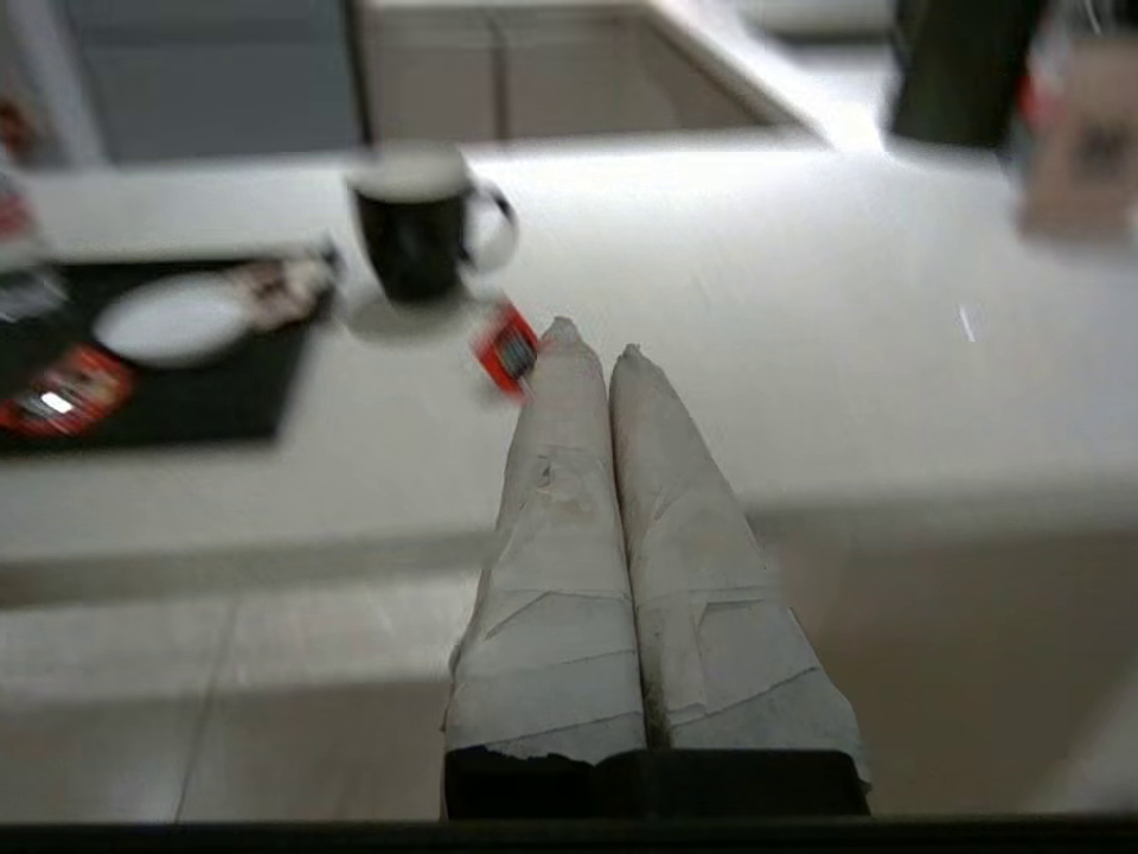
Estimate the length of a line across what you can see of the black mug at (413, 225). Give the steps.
Real span ≈ 9.8 cm
Edges: (372, 265), (470, 173)
Apparent span = √((470 - 372)² + (265 - 173)²) = 134 px
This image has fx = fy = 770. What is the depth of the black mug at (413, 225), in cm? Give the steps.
Distance = focal length · real span / apparent span = 770 · 9.8 / 134 = 56.3 cm
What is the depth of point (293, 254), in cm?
62.4
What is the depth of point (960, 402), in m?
0.480
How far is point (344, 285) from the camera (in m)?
0.603
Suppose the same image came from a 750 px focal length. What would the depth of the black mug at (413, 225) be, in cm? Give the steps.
Distance = focal length · real span / apparent span = 750 · 9.8 / 134 = 54.9 cm
